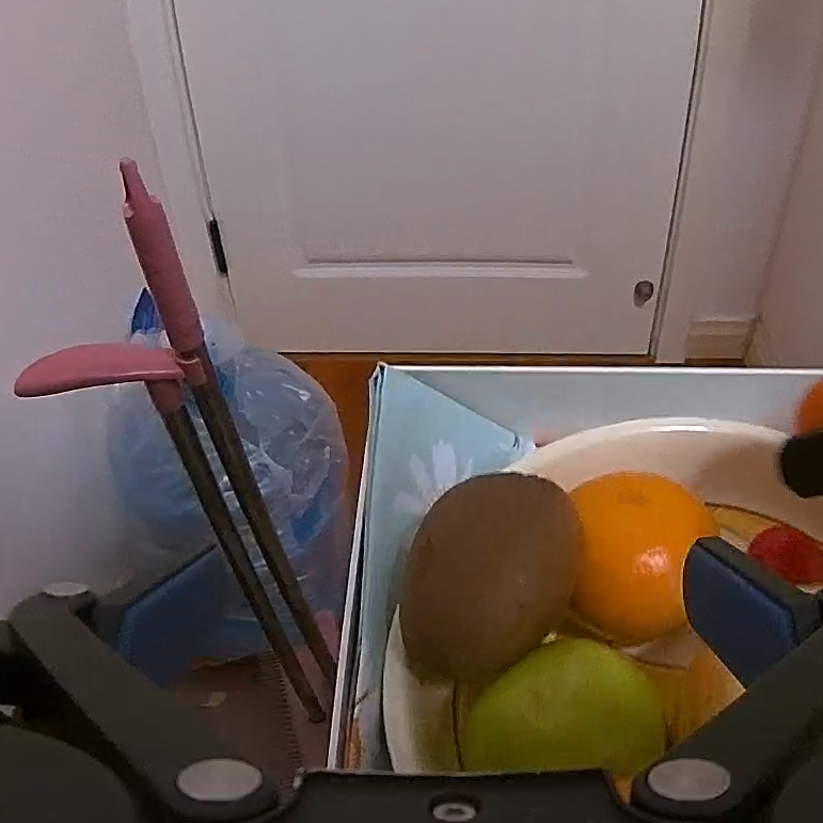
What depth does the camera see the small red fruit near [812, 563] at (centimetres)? Approx. 24.3 cm
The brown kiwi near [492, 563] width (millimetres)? Approx. 46 mm
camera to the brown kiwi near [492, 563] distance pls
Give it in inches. Approx. 8.2 in
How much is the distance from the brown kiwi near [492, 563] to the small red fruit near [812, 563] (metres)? Approx. 0.117 m
